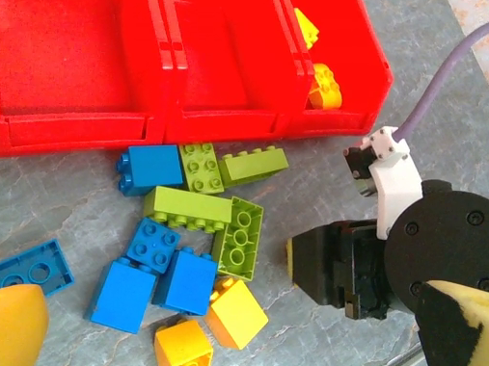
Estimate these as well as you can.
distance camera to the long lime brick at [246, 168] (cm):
32.5
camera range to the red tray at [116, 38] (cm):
34.1
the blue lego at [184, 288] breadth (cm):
3.5
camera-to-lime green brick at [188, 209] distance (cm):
28.6
